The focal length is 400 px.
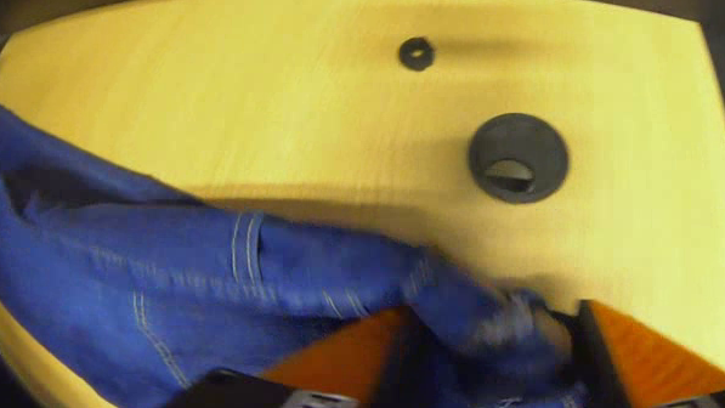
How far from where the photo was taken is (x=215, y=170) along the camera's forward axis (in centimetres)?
29.1

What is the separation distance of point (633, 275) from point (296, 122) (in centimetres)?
27.3

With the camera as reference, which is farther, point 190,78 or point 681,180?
point 190,78

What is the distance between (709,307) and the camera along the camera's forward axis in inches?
7.53

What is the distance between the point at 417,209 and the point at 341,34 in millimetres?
178

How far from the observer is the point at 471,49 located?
27.6 cm

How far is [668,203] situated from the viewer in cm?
22.0

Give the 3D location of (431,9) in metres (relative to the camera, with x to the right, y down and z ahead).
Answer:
(0.049, -0.186, 0.288)

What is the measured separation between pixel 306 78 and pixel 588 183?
0.770 feet

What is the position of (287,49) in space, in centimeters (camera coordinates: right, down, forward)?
(-7.3, -14.3, 30.7)

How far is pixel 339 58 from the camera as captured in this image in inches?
11.62

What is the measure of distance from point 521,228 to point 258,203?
18.6 cm

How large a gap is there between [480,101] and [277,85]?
0.534ft

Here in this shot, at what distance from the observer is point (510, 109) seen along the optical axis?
26.0 cm

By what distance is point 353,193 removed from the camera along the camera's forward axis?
0.267 m

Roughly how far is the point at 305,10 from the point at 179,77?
13.8cm

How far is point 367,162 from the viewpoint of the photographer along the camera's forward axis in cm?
27.1

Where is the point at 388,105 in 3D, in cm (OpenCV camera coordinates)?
(1.7, -8.2, 27.9)

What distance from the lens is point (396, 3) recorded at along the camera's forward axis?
29.5 centimetres
